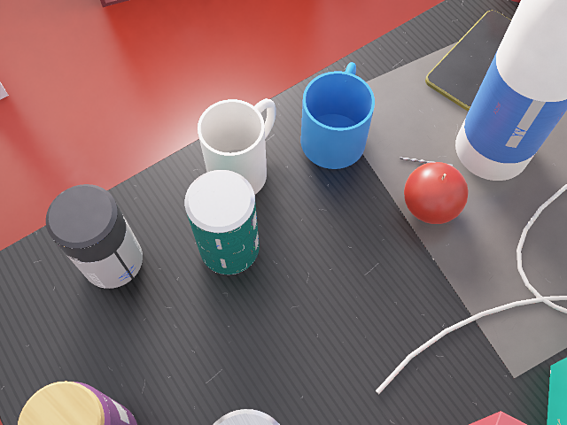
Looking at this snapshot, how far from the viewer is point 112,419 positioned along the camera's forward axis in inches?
19.69

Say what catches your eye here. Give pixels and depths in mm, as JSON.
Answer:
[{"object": "can", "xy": [223, 220], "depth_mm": 559}, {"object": "mug", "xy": [337, 111], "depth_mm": 743}]

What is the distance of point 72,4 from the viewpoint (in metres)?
1.880

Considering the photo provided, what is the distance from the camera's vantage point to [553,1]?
499 mm

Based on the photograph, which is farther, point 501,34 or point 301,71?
point 301,71

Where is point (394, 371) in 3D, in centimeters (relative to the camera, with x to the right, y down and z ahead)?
(11.2, 16.0, 61.4)

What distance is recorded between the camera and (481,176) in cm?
71.4

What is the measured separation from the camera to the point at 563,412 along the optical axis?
1.853 feet

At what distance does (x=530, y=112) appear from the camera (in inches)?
23.27

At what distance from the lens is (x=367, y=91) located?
67.5cm

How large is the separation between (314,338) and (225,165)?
0.203 m

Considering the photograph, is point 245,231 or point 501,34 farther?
point 501,34

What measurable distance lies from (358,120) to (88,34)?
135.4 centimetres

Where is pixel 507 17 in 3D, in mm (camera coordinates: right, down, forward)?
(303, -265, 825)

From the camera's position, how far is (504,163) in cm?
67.8

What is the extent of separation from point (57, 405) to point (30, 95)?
4.760 feet

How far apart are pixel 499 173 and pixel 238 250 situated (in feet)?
1.041

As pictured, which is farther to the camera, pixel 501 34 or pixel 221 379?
pixel 501 34
